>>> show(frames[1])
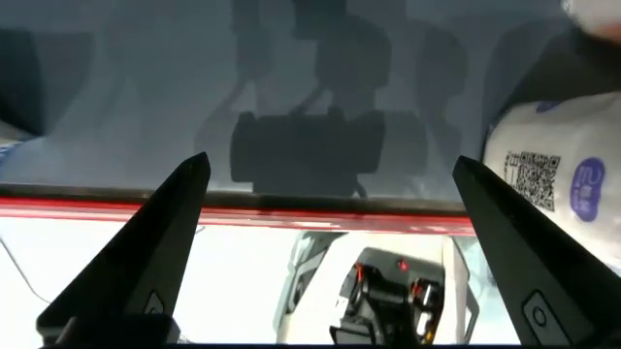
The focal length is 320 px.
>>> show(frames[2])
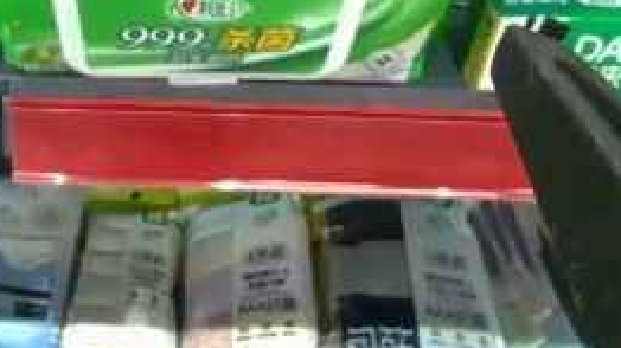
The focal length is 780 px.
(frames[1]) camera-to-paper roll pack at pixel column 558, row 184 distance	12.9 cm
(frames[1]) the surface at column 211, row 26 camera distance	17.4 cm
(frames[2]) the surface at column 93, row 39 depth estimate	30.1 cm
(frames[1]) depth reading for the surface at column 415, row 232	19.3 cm
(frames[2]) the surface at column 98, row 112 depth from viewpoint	32.4 cm
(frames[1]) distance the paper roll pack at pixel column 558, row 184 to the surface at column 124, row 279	15.4 cm
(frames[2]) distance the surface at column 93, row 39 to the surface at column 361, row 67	11.6 cm
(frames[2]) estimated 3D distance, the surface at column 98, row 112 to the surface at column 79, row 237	44.0 cm
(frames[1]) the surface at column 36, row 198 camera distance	18.1 cm
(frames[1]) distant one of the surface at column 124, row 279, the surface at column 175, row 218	the surface at column 175, row 218
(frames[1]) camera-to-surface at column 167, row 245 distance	9.5 cm
